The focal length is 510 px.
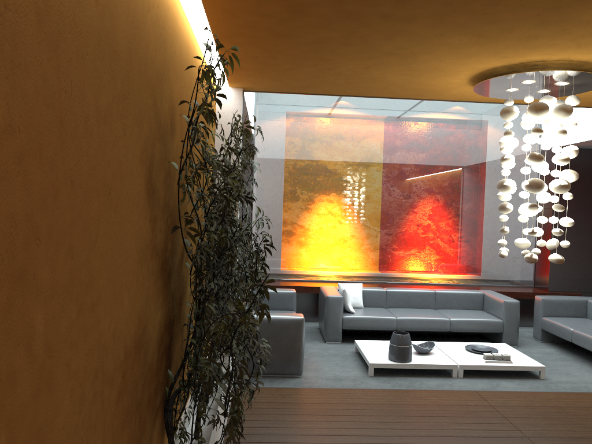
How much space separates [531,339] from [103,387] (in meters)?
7.36

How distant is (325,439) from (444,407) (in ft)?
4.56

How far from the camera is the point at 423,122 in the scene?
347 inches

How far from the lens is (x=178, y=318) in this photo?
324 centimetres

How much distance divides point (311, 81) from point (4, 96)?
3.84 m

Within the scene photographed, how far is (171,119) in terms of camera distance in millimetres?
2799

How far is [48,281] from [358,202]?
25.3 ft

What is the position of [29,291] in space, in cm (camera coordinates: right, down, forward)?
(-61, 16, 118)

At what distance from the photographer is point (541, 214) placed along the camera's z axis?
884cm

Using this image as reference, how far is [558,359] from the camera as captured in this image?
21.8 ft

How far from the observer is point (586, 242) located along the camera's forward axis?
8532 mm

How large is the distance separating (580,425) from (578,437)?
0.28m

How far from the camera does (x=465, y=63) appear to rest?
155 inches

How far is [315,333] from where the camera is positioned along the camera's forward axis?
7571 mm

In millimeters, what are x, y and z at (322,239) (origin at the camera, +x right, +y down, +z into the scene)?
(460, 292, 8780)

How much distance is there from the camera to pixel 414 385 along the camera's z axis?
5.45 meters

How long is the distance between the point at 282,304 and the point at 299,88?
341 cm

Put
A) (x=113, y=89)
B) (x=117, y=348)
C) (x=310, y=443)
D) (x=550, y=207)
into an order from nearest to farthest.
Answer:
(x=113, y=89), (x=117, y=348), (x=310, y=443), (x=550, y=207)

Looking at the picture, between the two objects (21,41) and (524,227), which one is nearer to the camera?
(21,41)

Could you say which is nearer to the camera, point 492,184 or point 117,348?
point 117,348

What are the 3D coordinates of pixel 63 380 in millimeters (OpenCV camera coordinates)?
(-634, 432, 1401)

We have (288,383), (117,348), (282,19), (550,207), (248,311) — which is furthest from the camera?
(550,207)

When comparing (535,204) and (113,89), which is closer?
(113,89)
